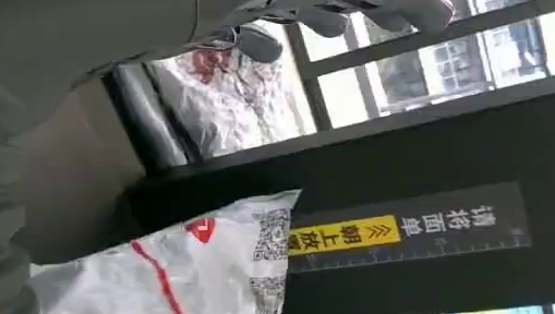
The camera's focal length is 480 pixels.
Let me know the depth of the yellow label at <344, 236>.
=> 31.7cm
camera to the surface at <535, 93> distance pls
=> 24.6cm
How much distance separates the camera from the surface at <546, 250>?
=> 27.1cm
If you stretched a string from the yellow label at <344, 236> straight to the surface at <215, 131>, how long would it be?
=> 14.8cm
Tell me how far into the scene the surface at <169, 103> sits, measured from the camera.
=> 38.9cm
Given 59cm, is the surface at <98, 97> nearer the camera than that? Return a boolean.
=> True
